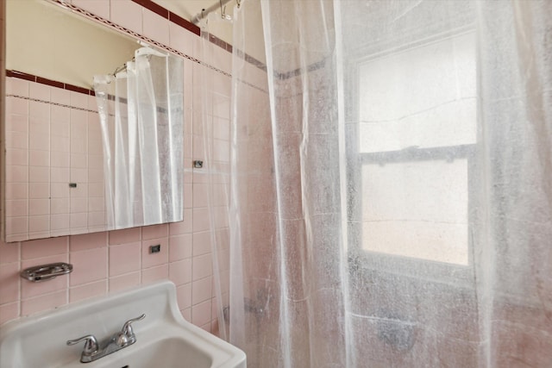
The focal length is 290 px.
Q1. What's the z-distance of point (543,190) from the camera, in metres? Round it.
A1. roughly 0.57 metres

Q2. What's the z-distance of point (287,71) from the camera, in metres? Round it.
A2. roughly 0.87 metres

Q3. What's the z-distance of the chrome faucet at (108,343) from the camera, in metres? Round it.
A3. roughly 0.81 metres

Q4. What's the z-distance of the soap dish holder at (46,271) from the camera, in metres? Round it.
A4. roughly 0.72 metres

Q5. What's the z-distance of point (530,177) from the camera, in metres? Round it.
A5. roughly 0.57 metres

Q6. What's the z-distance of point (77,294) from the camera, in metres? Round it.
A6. roughly 0.79 metres

